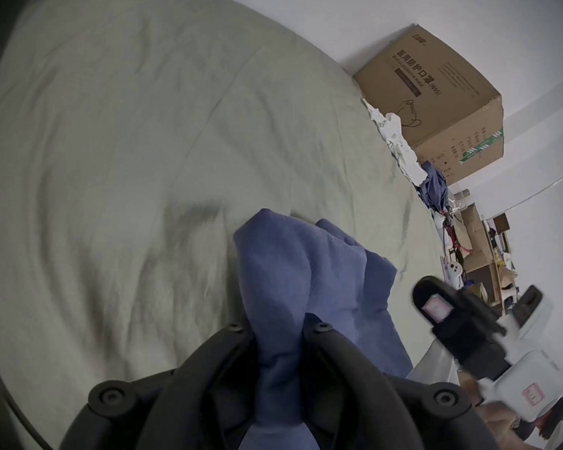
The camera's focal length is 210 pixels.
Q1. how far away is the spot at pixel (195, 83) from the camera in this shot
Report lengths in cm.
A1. Estimated at 20 cm.

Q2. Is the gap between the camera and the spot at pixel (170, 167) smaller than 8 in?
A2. Yes.

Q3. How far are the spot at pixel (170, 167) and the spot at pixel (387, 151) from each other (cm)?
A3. Around 61 cm, point to point.

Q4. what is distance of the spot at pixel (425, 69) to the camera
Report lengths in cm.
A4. Around 57 cm.

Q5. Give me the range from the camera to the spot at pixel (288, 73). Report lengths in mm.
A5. About 372 mm.

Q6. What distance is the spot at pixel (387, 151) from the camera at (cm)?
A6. It's 57 cm away.

